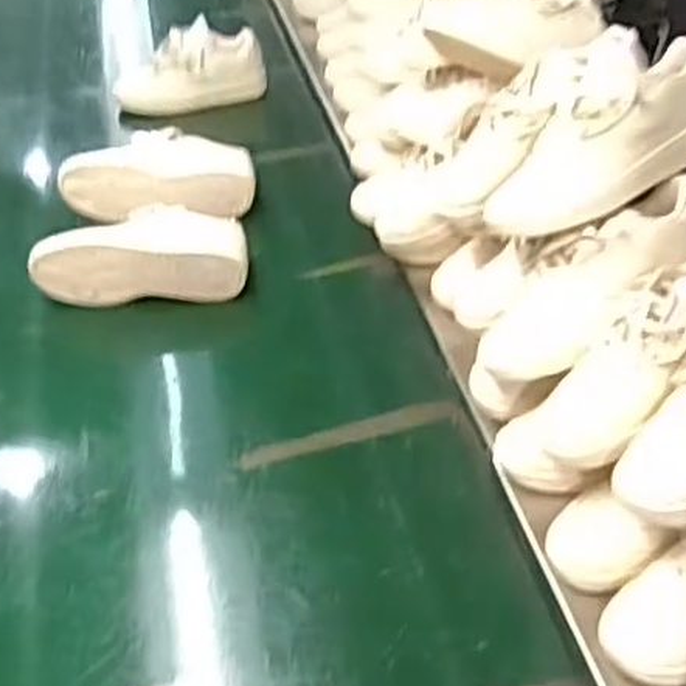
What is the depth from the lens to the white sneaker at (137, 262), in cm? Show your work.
Edge pixels: (27, 261), (249, 251)
Real span parallel to the image plane ≈ 29.4 cm
Apparent span = √((249 − 27)² + (261 − 251)²) = 222 px
Focal length ≈ 900 px
Distance = focal length × real span / apparent span = 900 × 29.4 / 222 = 119.2 cm
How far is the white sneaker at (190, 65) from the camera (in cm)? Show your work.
Edge pixels: (114, 84), (262, 54)
Real span parallel to the image plane ≈ 26.4 cm
Apparent span = √((262 − 114)² + (84 − 54)²) = 151 px
Distance = focal length × real span / apparent span = 900 × 26.4 / 151 = 157.4 cm
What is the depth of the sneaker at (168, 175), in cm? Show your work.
Edge pixels: (56, 180), (256, 172)
Real span parallel to the image plane ≈ 29.3 cm
Apparent span = √((256 − 56)² + (180 − 172)²) = 200 px
Distance = focal length × real span / apparent span = 900 × 29.3 / 200 = 131.8 cm
